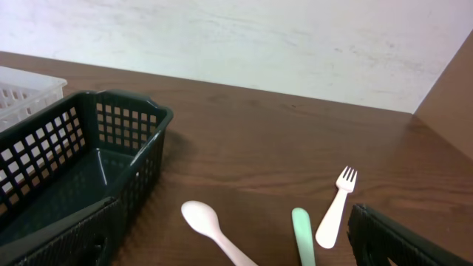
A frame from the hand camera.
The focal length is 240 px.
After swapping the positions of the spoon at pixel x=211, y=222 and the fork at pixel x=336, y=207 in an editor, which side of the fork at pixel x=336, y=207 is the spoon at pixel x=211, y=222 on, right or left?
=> Right
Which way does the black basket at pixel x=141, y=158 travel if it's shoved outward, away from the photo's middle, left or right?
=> Left
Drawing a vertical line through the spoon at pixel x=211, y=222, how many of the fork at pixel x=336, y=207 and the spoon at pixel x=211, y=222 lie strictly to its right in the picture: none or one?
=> One
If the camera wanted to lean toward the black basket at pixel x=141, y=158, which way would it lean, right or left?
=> Left
